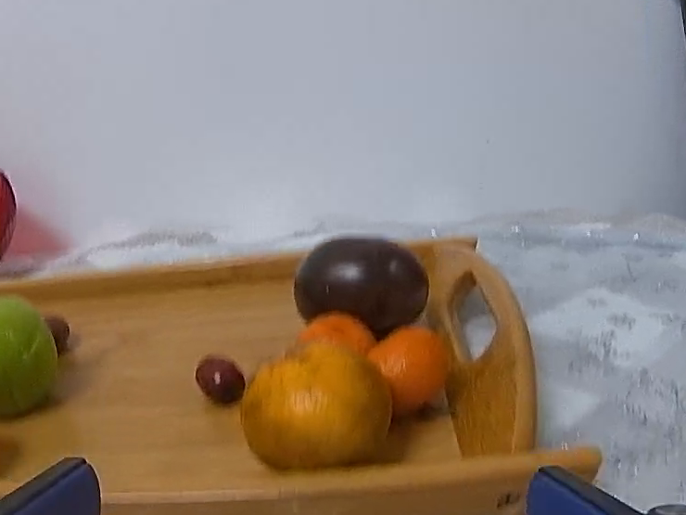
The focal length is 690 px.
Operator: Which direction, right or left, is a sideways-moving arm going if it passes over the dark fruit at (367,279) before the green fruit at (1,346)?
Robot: left
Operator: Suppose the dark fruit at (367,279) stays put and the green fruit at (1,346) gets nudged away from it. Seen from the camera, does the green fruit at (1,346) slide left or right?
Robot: left
